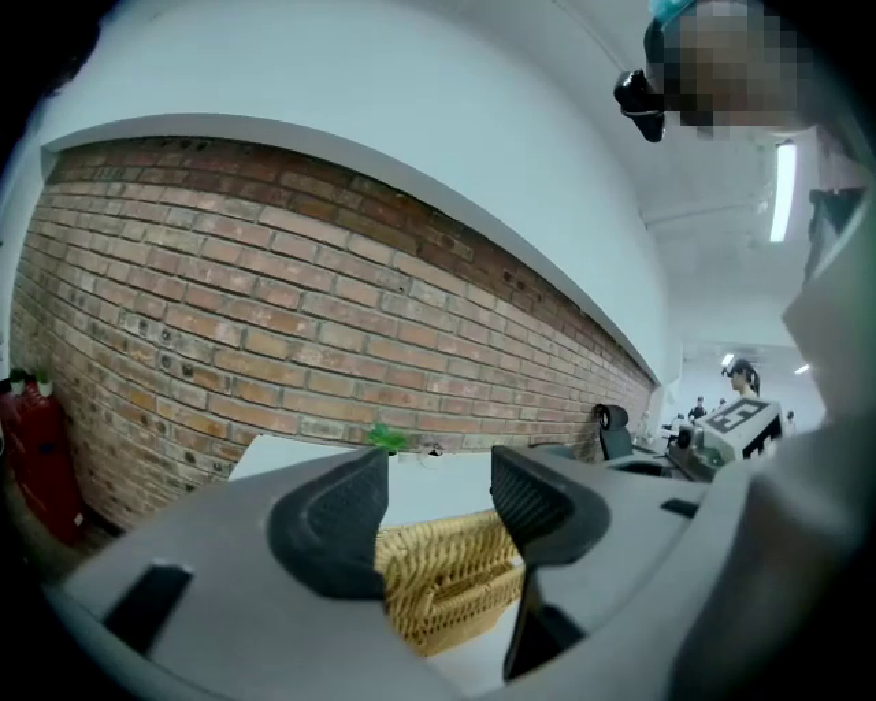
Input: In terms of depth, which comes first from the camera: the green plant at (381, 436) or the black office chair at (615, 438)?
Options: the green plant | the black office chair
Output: the green plant
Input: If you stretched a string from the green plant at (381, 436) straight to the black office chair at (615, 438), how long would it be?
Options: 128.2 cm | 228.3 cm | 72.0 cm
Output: 128.2 cm
